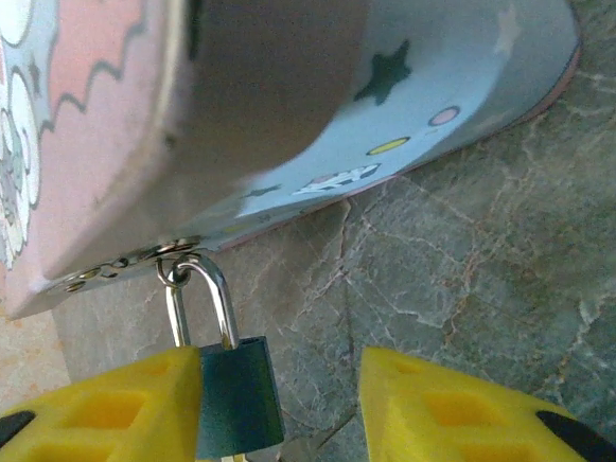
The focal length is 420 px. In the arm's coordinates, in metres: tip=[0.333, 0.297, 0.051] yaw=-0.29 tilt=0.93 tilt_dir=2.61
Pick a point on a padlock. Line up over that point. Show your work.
Padlock: at (240, 421)
Spot straight below the gripper: (376, 321)
Gap right in the image ≈ -0.006 m
Gap up in the image ≈ -0.014 m
Image right, in the arm's axes = (cos(yaw), sin(yaw)) = (cos(-0.29), sin(-0.29)) = (0.958, -0.286)
Image up, in the arm's axes = (-sin(yaw), cos(yaw)) = (0.286, 0.958)
Move = gap right · image right + gap up · image up = -0.006 · (0.958, -0.286) + (-0.014) · (0.286, 0.958) = (-0.010, -0.012) m
Target = tip + move = (0.333, 0.297) + (-0.010, -0.012) = (0.323, 0.285) m
Length of the move = √((-0.010)² + (-0.012)²) = 0.016 m
Lined up before the move (within 0.02 m)? 0.016 < 0.02, so yes
